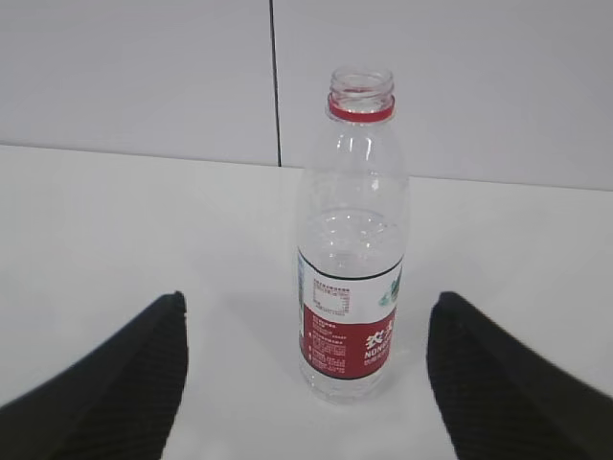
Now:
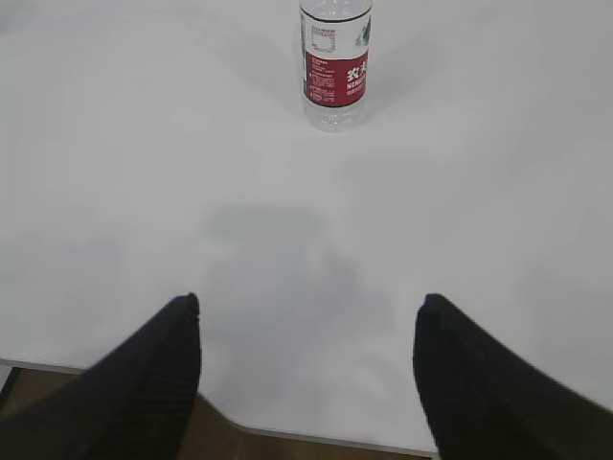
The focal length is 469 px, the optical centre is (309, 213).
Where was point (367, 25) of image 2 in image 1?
[397, 278]
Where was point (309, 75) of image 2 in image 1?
[308, 333]
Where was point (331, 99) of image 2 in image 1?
[340, 369]
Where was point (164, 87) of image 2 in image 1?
[111, 312]
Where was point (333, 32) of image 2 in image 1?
[347, 291]
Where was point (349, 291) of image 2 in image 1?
out of view
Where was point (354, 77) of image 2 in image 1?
[377, 342]
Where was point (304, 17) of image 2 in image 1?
[302, 263]
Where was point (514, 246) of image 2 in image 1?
out of view
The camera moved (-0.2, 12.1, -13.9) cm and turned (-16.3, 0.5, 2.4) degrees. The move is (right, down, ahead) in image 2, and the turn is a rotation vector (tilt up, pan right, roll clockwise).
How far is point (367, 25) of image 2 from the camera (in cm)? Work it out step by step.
Match in image 1: (397, 278)
Lens distortion: small
Without the rotation = (397, 278) rotated by (16.3, -0.5, -2.4) degrees = (393, 140)
Shift in y = 140 − 25 = 115 px
Pixels from centre = 140 − 213 = -73 px
Depth = (focal length × move down − pixels from centre × move ahead) / shift = (469 × 12.1 − (-73) × (-13.9)) / 115 = (5674.9 − 1014.7) / 115 = 4660.2 / 115 = 40.5 cm
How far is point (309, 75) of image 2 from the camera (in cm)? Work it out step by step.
Match in image 1: (308, 333)
Lens distortion: small
Without the rotation = (308, 333) rotated by (16.3, -0.5, -2.4) degrees = (306, 197)
Shift in y = 197 − 75 = 122 px
Pixels from centre = 197 − 213 = -16 px
Depth = (focal length × move down − pixels from centre × move ahead) / shift = (469 × 12.1 − (-16) × (-13.9)) / 122 = (5674.9 − 222.4) / 122 = 5452.5 / 122 = 44.7 cm
